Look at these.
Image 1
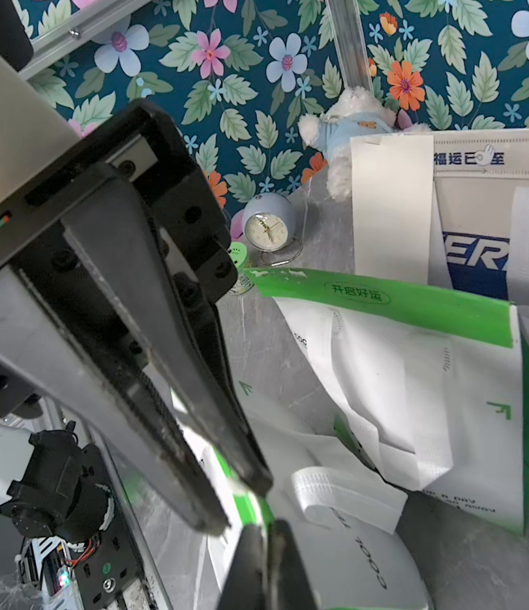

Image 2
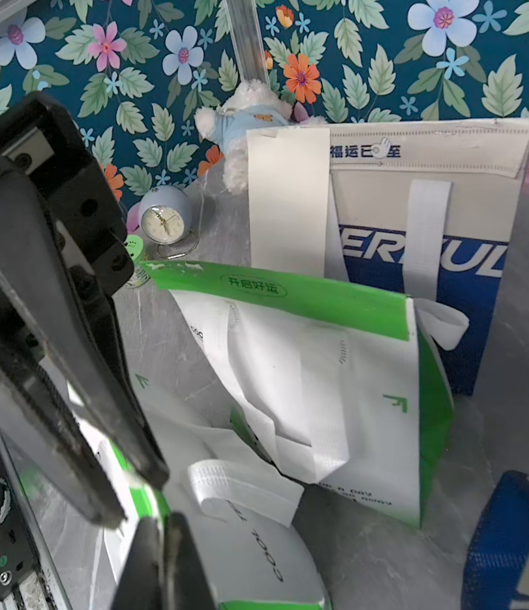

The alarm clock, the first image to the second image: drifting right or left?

Left

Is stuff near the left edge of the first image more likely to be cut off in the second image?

Yes

